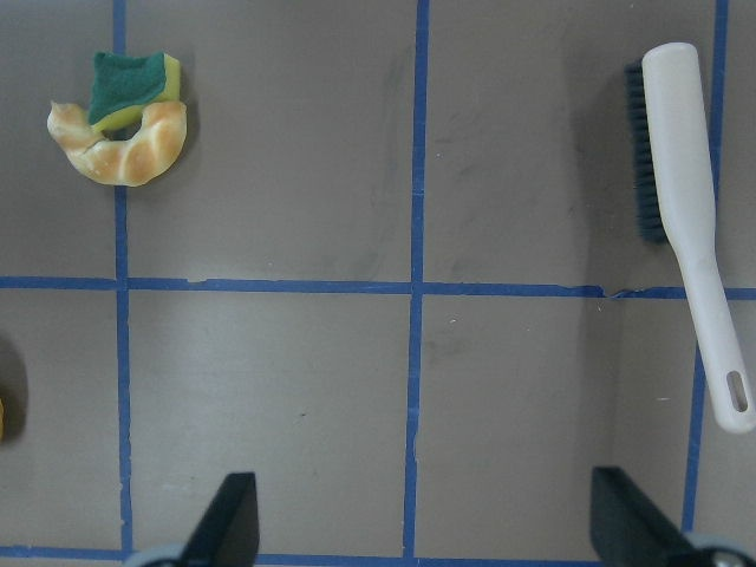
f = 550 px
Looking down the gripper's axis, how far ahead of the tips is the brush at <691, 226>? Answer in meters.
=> 0.239 m
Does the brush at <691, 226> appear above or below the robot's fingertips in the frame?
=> above
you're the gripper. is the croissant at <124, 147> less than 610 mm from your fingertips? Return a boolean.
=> true
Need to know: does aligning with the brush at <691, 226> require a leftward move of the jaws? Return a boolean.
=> false
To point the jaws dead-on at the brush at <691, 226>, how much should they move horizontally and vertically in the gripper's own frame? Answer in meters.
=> right: 0.211 m; up: 0.078 m
